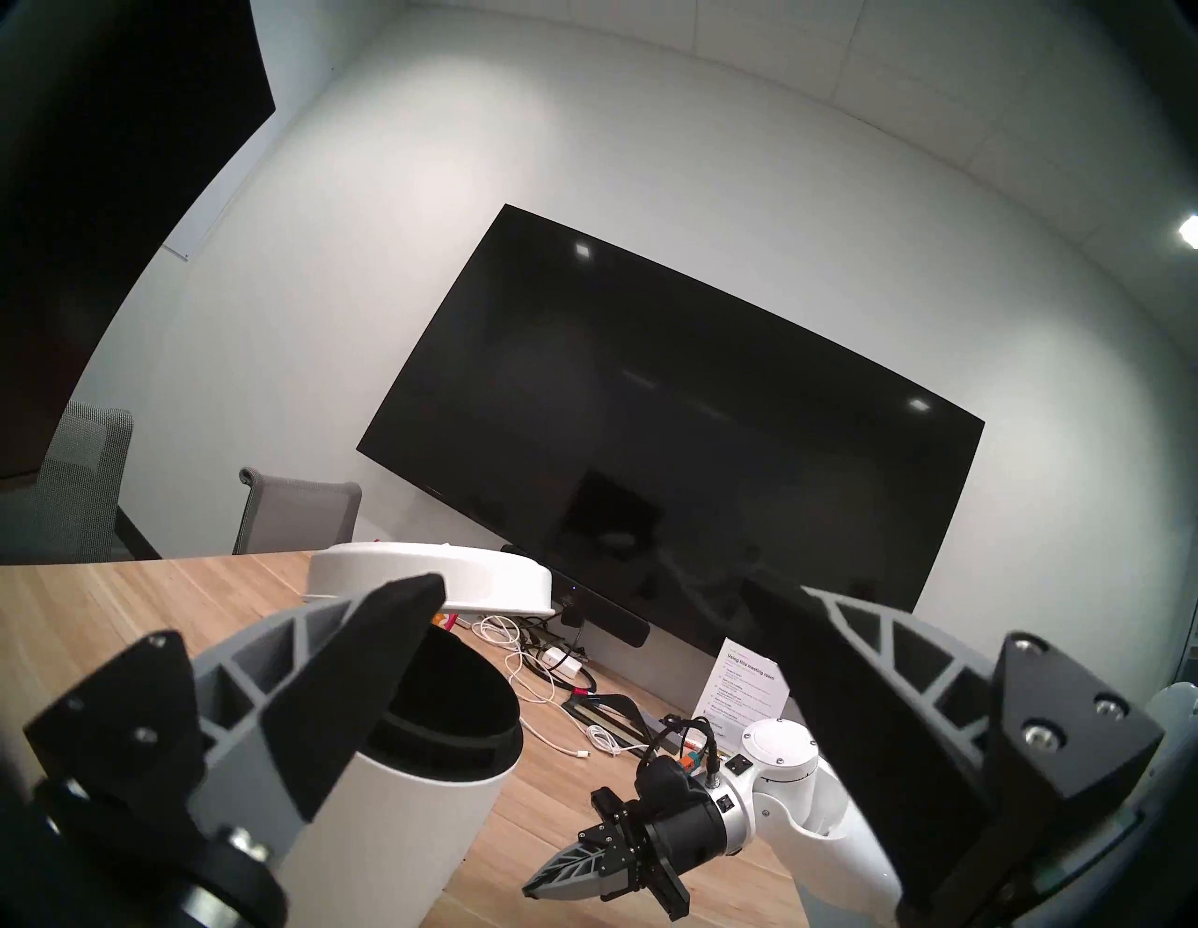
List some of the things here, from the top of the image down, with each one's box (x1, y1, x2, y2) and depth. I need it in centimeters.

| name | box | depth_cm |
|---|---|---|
| large black television | [358, 205, 983, 654] | 128.6 |
| gray mesh chair | [233, 467, 362, 554] | 92.0 |
| black soundbar | [501, 544, 650, 647] | 121.8 |
| white cable | [467, 615, 591, 758] | 116.4 |
| white trash can | [278, 626, 523, 928] | 21.5 |
| white paper sign | [694, 638, 789, 754] | 112.7 |
| white power adapter | [541, 646, 581, 679] | 111.4 |
| white round lid | [741, 719, 819, 769] | 39.9 |
| white cable | [585, 724, 648, 757] | 86.1 |

